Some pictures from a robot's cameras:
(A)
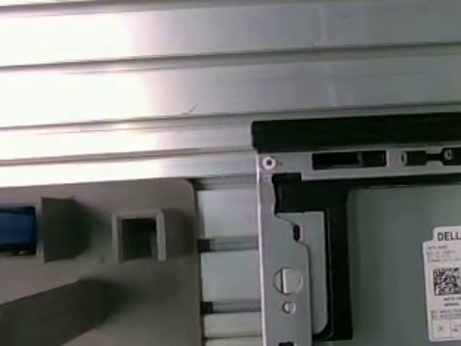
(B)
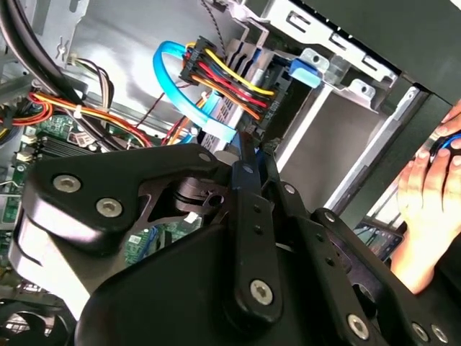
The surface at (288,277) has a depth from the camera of 8.1 centimeters.
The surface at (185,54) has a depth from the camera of 16.1 centimeters.
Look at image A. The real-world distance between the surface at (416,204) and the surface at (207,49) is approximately 21.7 centimeters.
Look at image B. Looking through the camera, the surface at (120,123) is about 21.8 centimeters away.
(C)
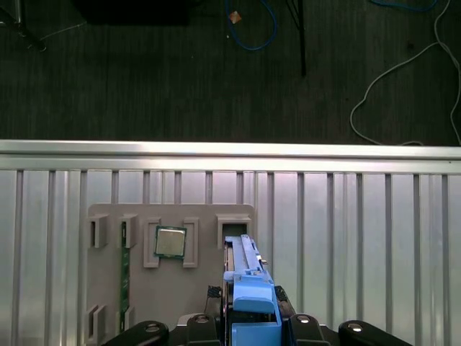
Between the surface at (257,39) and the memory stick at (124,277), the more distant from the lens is the surface at (257,39).
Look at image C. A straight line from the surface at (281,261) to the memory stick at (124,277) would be 19.3 centimeters long.
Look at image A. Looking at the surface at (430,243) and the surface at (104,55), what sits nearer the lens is the surface at (430,243).
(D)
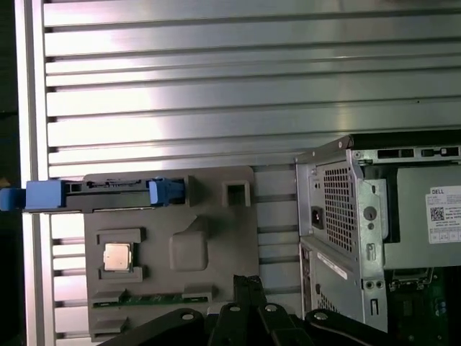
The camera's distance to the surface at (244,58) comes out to 37.5 centimeters.
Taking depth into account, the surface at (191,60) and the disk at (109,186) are 23.0 centimeters apart.
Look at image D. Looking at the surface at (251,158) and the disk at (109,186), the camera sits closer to the disk at (109,186).
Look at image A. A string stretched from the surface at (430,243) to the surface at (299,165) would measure 5.7 centimeters.
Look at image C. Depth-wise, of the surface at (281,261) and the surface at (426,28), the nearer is the surface at (281,261).
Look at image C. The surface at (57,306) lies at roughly 35.2 centimeters from the camera.
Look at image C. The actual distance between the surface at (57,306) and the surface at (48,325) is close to 2.5 centimeters.
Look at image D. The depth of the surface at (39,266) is 36.5 centimeters.
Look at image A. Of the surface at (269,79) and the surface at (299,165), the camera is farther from the surface at (269,79).
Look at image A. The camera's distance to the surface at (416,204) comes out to 21.0 centimeters.
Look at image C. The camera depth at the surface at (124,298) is 33.6 centimeters.
